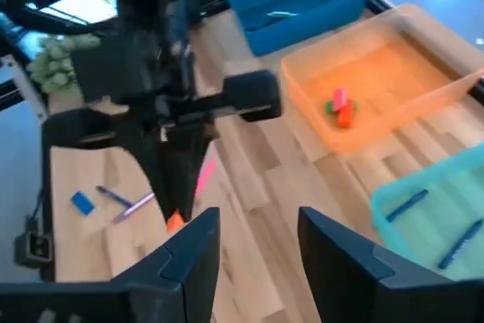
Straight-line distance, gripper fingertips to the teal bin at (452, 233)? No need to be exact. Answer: 39 centimeters, roughly.
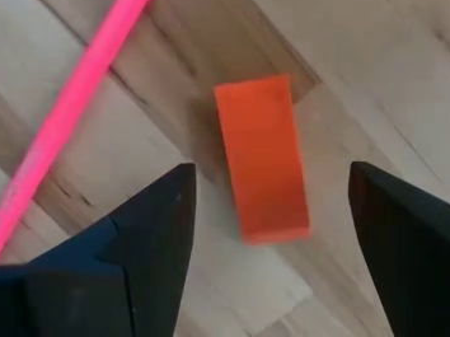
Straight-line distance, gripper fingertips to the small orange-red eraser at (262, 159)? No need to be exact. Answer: 1 centimeter, roughly.
